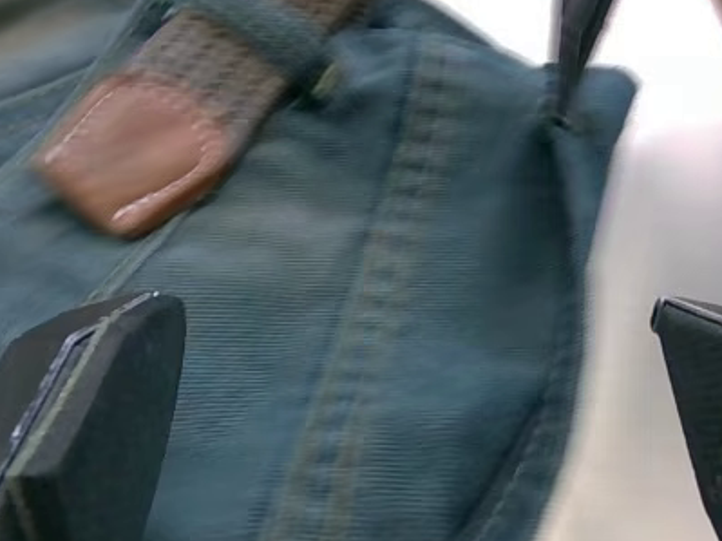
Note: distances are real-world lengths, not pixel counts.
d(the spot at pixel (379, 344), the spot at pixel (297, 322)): 2cm
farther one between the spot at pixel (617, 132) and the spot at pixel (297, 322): the spot at pixel (617, 132)
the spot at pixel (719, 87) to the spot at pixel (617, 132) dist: 10cm
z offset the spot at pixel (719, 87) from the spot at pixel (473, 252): 10cm
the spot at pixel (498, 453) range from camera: 15cm
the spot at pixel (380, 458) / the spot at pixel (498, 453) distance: 3cm
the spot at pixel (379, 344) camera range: 15cm
